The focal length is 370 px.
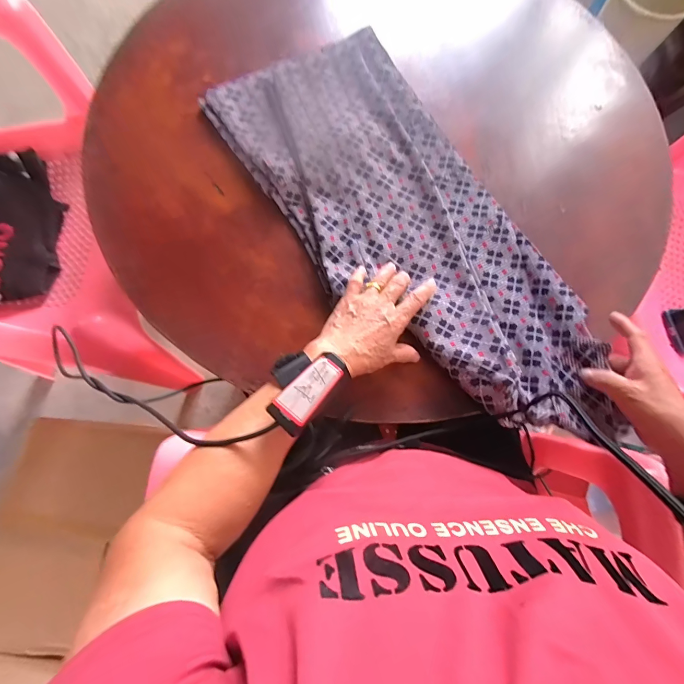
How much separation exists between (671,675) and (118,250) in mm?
560

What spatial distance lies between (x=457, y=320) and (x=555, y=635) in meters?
0.32

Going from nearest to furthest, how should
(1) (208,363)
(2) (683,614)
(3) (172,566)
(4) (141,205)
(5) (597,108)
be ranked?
(2) (683,614) → (3) (172,566) → (1) (208,363) → (4) (141,205) → (5) (597,108)

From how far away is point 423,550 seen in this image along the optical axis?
0.20 m

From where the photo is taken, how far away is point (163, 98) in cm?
50.0

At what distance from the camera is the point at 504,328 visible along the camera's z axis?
43.8 cm

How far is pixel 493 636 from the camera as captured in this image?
0.15 meters

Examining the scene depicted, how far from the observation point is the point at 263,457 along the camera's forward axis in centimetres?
30.2

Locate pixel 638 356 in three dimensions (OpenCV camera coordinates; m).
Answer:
(0.306, 0.015, 0.378)

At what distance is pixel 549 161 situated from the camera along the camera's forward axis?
50.9 cm

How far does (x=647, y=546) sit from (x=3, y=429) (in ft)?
4.05

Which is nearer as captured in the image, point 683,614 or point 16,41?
point 683,614

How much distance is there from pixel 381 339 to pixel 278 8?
1.841ft

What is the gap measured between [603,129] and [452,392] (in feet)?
1.42

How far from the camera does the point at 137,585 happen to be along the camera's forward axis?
8.57 inches

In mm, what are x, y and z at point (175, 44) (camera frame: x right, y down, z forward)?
(-241, -429, 527)

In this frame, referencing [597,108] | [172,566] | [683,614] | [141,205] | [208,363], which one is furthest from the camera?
[597,108]

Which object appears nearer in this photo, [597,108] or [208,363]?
[208,363]

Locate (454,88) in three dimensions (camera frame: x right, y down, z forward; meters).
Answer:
(0.165, -0.372, 0.535)

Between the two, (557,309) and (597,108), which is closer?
(557,309)

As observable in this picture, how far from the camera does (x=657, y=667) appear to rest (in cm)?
14.6

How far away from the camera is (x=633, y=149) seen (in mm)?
499

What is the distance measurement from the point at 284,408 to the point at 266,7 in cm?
63.5
